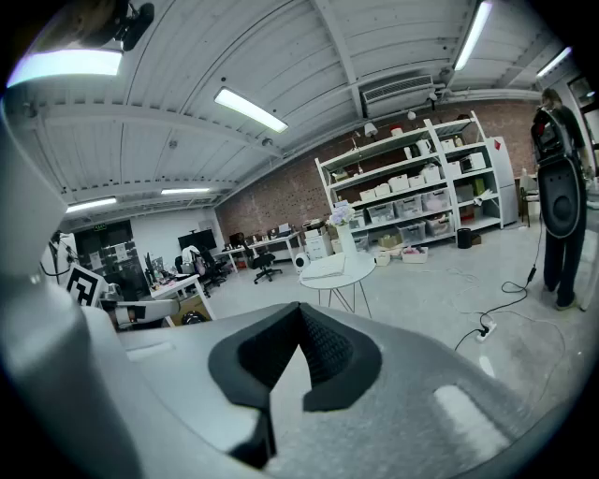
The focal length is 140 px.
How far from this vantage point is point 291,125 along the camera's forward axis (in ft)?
8.04

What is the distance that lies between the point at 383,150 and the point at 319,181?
4.772 feet

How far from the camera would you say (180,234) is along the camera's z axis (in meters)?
4.03

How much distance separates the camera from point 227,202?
473.7 cm

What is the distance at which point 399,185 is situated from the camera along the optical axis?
1.84 meters

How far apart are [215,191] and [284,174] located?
8.649 ft

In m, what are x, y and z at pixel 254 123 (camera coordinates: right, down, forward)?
(-0.781, -1.926, 2.057)

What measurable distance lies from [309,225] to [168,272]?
2849 mm

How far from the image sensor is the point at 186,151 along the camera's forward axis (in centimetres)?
200.4

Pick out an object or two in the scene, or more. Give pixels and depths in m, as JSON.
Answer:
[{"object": "table", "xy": [339, 272], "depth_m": 0.747}]

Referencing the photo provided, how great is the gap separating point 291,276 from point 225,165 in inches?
120.38

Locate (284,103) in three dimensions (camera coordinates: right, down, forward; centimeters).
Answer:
(-22.0, -210.9, 180.2)

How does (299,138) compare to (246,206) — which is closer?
(299,138)

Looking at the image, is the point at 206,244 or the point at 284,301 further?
the point at 206,244

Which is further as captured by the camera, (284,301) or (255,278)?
(255,278)

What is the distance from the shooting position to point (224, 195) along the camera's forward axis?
468.2 centimetres

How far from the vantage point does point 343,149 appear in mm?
2670

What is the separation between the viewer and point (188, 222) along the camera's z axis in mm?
4361
